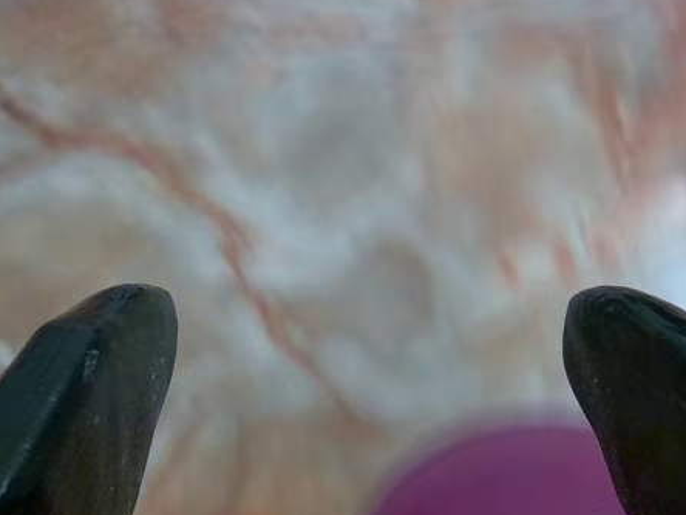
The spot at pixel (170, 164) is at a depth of 390 millimeters.
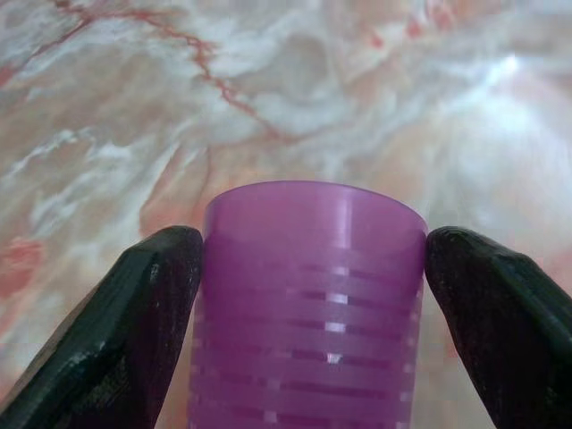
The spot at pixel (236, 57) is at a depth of 270 millimeters.
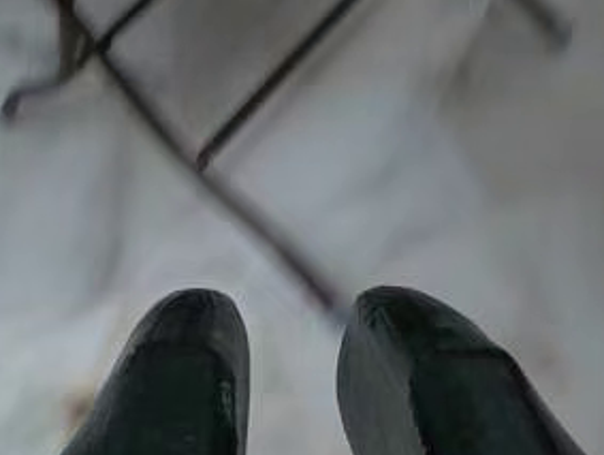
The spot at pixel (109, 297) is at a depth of 1009 millimeters.
